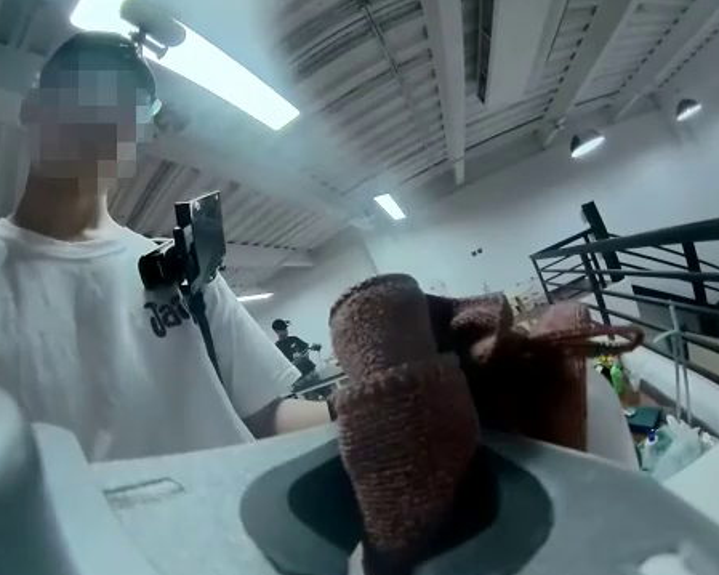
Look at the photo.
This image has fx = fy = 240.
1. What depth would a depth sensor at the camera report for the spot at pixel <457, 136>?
8.3 feet
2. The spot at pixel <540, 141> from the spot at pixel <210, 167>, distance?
16.5 feet
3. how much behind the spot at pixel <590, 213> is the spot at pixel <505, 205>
4.9 feet
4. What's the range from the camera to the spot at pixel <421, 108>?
7.5 feet
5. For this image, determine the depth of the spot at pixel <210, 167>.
5.4 feet
